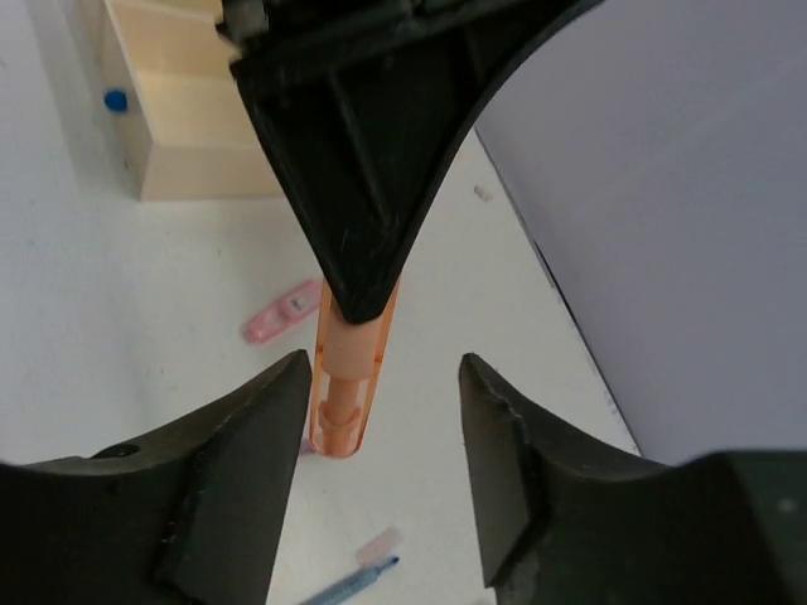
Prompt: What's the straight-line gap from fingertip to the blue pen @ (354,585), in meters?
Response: The distance from the fingertips to the blue pen @ (354,585) is 0.28 meters.

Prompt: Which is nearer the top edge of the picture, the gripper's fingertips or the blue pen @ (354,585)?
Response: The gripper's fingertips are nearer the top of the picture than the blue pen @ (354,585).

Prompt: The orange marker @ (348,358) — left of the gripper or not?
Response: yes

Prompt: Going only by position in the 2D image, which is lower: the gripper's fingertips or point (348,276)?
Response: In the 2D image, the gripper's fingertips appear lower than point (348,276).

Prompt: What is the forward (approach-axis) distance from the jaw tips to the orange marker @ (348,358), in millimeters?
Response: Moving straight along its axis, the tool tip reaches the level of the orange marker @ (348,358) after 16 millimeters.

